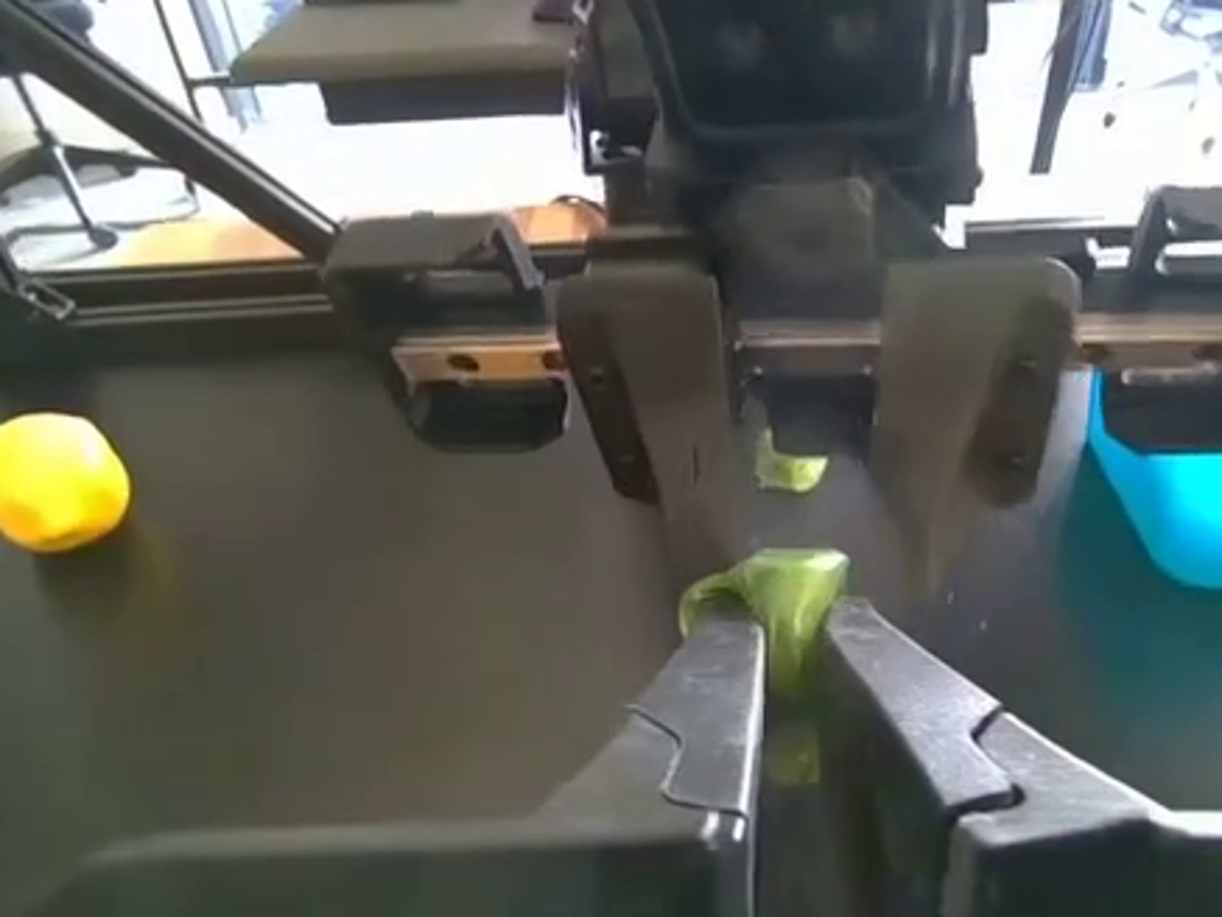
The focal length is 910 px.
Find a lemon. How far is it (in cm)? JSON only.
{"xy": [46, 468], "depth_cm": 34.4}
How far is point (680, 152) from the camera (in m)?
0.17
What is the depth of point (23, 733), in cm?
30.4
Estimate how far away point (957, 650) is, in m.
0.32
